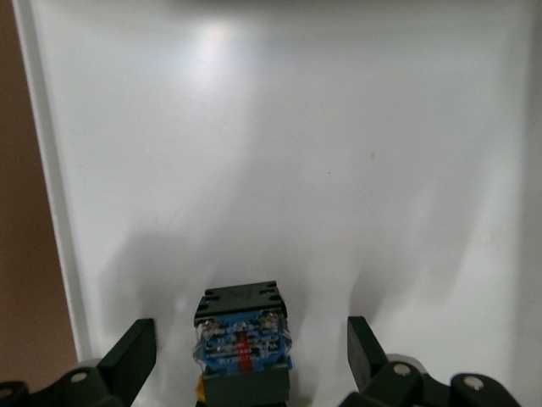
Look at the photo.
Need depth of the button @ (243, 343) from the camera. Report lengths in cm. That's 12.4 cm.
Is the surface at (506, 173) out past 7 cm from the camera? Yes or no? Yes
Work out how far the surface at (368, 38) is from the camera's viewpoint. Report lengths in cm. Approximately 13.5 cm.
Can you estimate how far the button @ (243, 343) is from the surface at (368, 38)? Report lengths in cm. My estimate is 13.2 cm.
